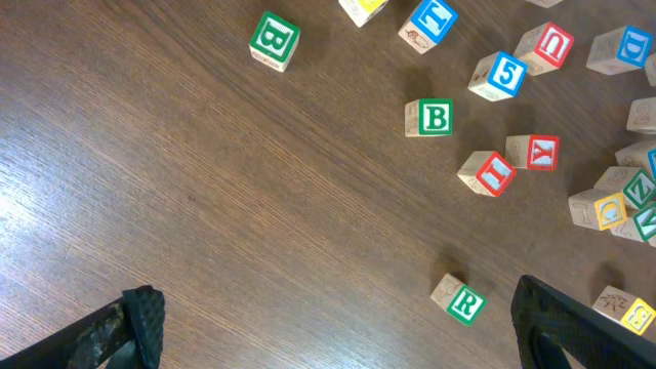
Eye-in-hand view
(1) When a scanner sweeps this picture from top to bottom, does it reach the green-edged block near x=467, y=303 earlier than the blue-printed cube near x=499, y=73?
Solution: No
(2) If the goal is to get the red-lettered cube near x=545, y=44 farther from the photo's vertical midline, should I tap its right or left side?
Solution: Left
(3) Suppose a toy car drives from the blue-printed cube near x=499, y=73 straight to the photo's left side. Does it have to cross the middle of the photo?
Solution: Yes
